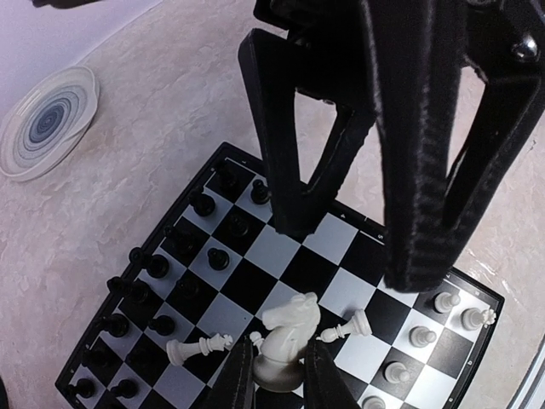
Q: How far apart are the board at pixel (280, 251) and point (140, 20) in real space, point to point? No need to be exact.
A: around 47 cm
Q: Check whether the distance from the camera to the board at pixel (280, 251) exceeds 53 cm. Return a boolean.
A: false
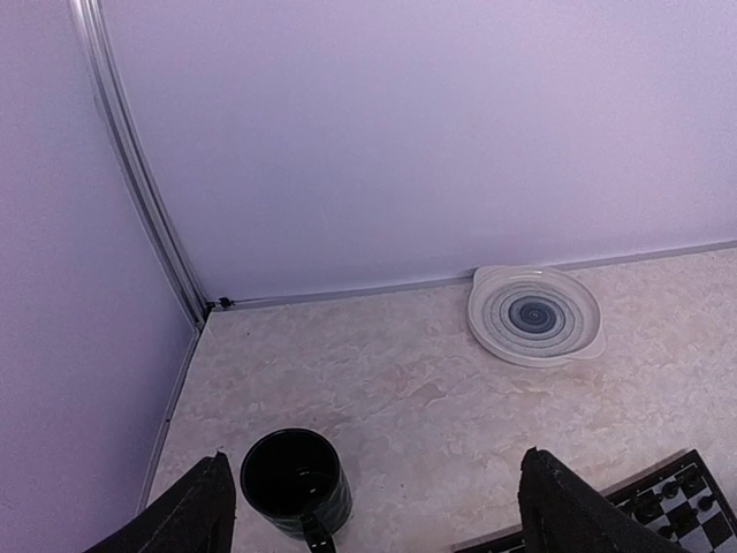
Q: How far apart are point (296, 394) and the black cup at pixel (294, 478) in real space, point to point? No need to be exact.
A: around 13 cm
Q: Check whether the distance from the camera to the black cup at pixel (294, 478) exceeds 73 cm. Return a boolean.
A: false
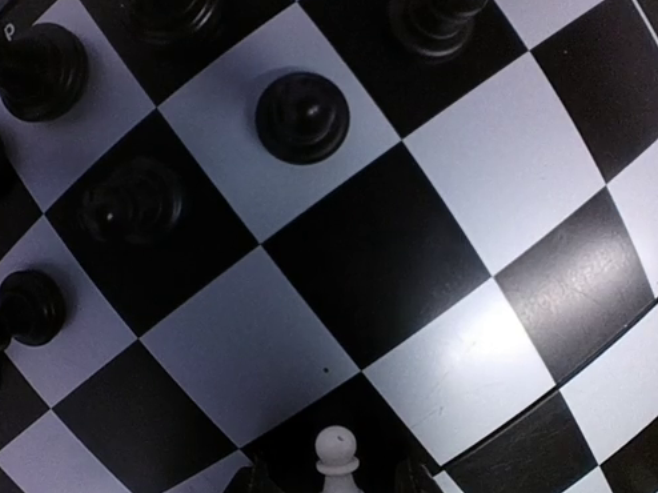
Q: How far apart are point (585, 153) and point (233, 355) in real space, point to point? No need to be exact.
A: around 8 cm
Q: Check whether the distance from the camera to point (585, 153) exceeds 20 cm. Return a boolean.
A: false
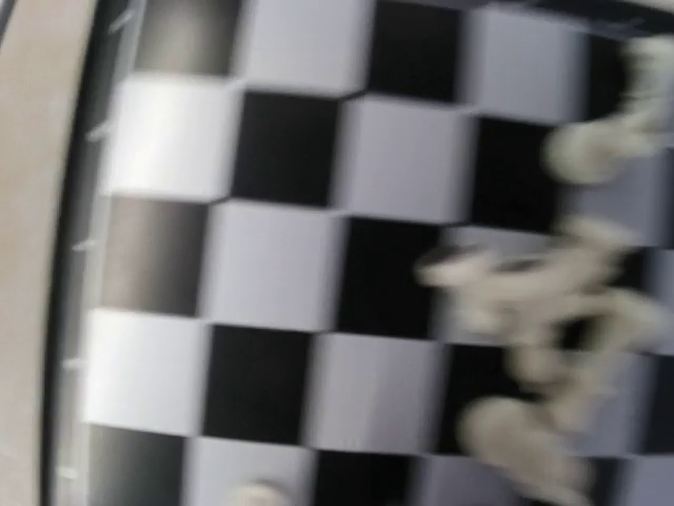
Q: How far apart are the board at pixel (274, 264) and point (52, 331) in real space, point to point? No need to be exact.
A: around 7 cm
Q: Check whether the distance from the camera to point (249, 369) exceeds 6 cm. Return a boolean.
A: true
